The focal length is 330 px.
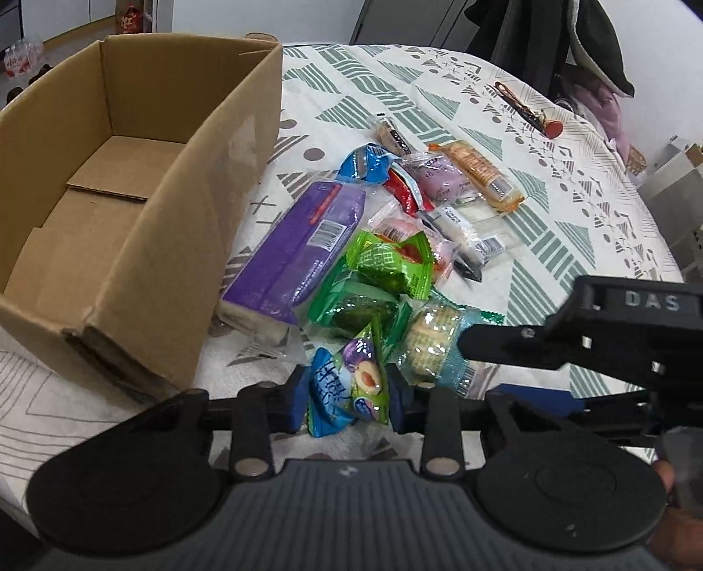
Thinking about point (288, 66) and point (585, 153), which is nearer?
point (288, 66)

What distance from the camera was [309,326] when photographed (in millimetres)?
165

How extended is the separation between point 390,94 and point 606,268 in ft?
1.104

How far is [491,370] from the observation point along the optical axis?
7.29 inches

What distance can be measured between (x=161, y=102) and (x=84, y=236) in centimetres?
11.5

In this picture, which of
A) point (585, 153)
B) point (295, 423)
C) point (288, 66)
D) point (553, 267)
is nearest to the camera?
point (295, 423)

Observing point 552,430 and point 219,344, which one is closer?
point 552,430

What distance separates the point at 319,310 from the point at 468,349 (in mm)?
73

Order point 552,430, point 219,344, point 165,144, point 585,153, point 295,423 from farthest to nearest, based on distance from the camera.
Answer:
point 585,153 → point 165,144 → point 219,344 → point 295,423 → point 552,430

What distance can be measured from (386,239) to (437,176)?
0.099 m

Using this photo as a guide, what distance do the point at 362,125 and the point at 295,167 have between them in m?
0.106

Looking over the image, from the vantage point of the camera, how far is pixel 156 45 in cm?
15.0

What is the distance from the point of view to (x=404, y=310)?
0.159 meters

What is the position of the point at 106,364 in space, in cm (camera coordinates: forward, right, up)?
(7.8, -7.3, -2.2)

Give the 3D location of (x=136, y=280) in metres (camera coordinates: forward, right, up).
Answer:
(0.079, -0.060, 0.004)

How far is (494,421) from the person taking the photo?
0.078 metres

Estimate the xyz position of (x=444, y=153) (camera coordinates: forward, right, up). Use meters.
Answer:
(0.290, 0.095, 0.138)

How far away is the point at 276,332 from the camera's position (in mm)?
163

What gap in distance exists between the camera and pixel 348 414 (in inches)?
5.56

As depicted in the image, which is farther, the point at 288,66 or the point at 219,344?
the point at 288,66

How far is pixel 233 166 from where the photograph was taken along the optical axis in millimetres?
140

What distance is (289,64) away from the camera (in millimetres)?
319

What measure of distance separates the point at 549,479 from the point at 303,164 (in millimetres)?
246
